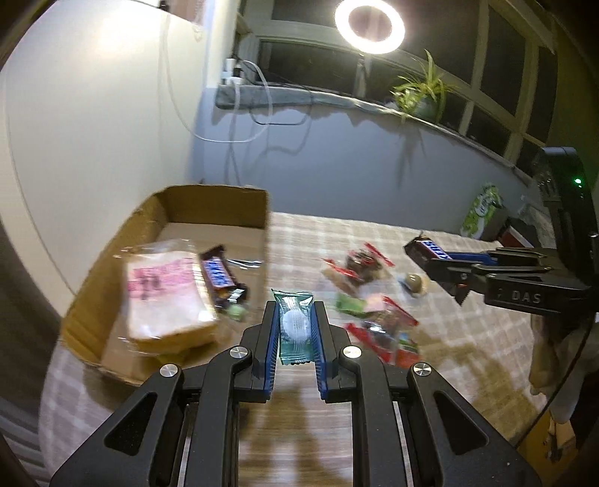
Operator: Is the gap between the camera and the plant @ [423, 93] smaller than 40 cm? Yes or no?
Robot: No.
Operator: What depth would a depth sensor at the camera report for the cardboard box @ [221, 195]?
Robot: The depth is 30.6 cm.
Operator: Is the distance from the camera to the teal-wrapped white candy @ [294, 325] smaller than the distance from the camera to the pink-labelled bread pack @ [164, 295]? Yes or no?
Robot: Yes.
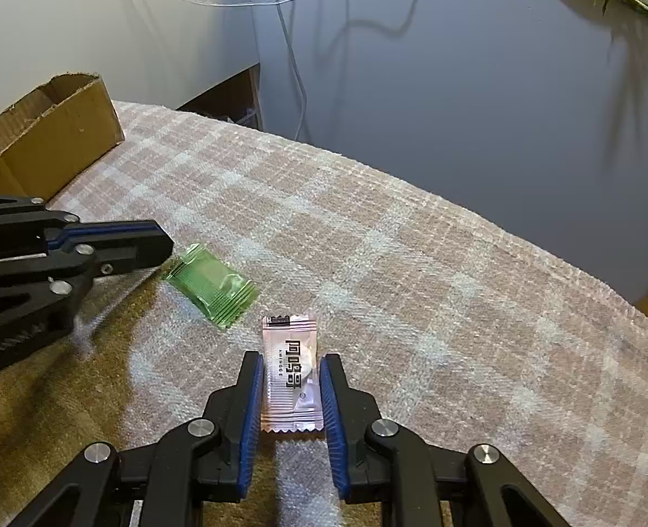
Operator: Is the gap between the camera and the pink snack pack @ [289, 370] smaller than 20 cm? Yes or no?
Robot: Yes.
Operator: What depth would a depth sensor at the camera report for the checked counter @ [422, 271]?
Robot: The depth is 15.6 cm.
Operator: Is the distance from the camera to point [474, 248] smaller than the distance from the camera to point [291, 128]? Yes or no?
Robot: Yes.
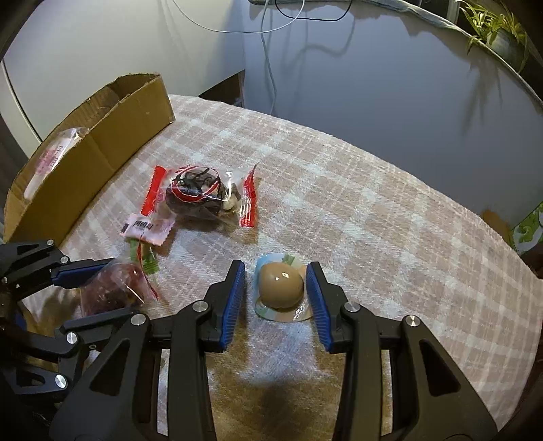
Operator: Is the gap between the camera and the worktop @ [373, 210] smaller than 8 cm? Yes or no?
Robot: No.
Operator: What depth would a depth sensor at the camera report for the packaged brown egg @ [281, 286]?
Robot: The depth is 11.0 cm.
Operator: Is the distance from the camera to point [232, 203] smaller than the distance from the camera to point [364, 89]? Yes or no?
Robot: Yes.
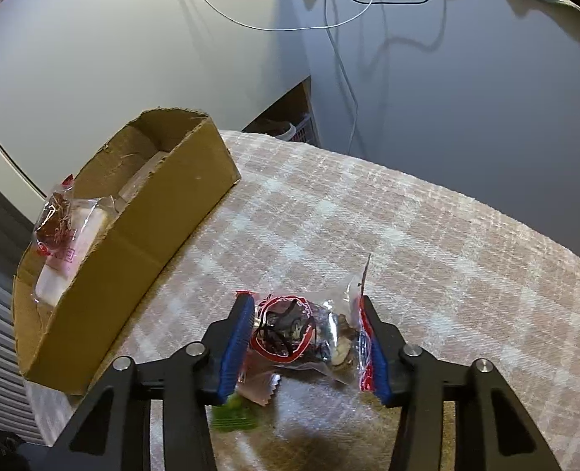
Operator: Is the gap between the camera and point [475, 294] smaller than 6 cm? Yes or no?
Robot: No.
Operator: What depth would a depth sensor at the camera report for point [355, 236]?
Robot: The depth is 15.3 cm.
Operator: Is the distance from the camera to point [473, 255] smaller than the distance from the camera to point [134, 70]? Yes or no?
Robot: Yes.
